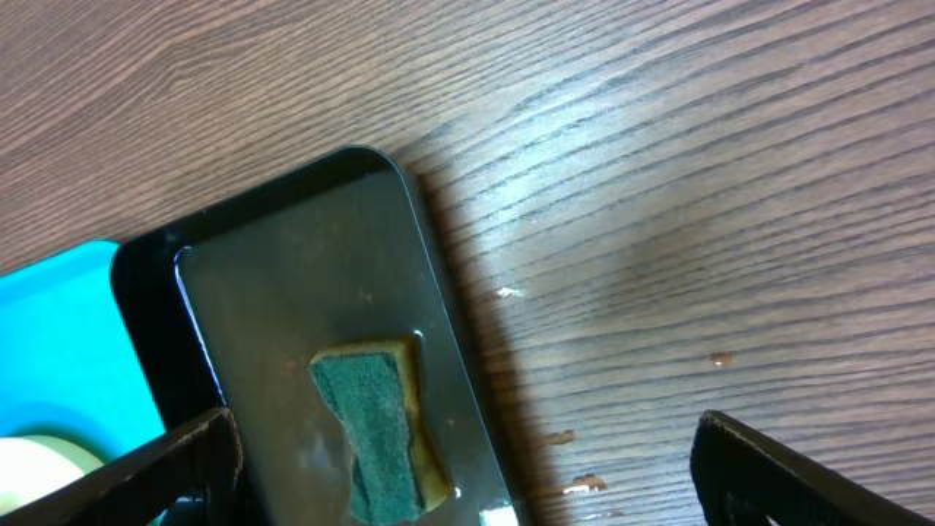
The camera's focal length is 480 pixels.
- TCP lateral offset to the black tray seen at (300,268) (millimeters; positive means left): +94
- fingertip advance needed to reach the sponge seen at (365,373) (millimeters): 126
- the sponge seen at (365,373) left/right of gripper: left
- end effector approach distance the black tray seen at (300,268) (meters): 0.172
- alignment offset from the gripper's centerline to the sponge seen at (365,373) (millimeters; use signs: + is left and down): +51, +83
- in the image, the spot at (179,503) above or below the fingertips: below
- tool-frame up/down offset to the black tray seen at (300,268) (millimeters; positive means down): +45
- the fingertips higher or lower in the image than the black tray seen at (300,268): lower
